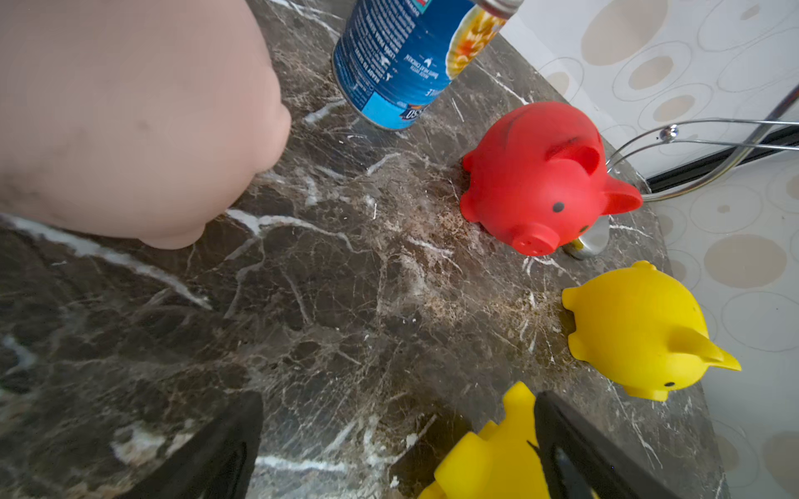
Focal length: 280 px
**Question:** How far does the hand need to go straight ahead to be even with the red piggy bank @ (542, 188)? Tell me briefly.
**Answer:** 0.129m in the pointing direction.

**Question:** to reach the yellow piggy bank @ (639, 337) do the jaws go right?
**Answer:** Yes.

**Question:** How far left or right, up or down, and forward or back must the fingertips move to reach the blue-labelled soup can? Answer in a sentence.
**Answer:** That's 0.008m to the right, 0.115m up and 0.141m forward.

